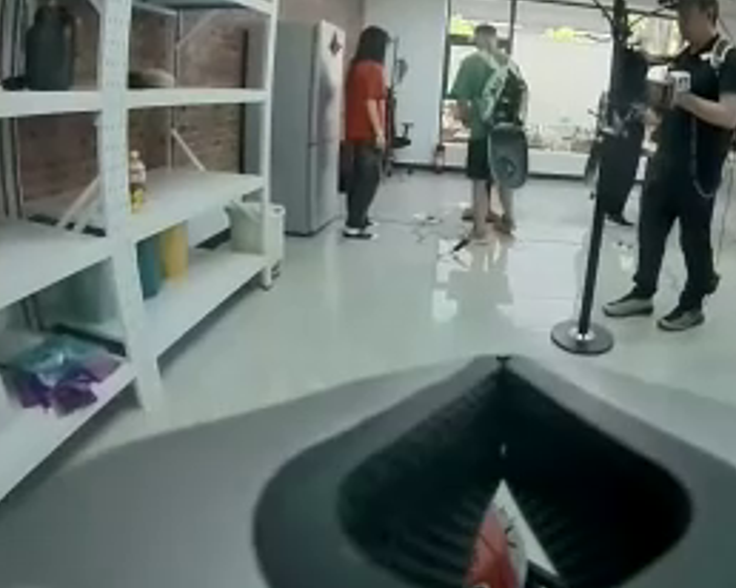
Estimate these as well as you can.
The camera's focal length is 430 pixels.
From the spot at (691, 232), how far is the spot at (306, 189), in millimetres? 2277 millimetres
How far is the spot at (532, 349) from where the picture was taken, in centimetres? 173.7 centimetres
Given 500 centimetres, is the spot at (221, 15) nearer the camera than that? yes
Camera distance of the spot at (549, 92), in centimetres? 425.4 centimetres
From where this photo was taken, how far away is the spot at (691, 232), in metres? 1.537 metres
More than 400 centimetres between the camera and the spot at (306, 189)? no
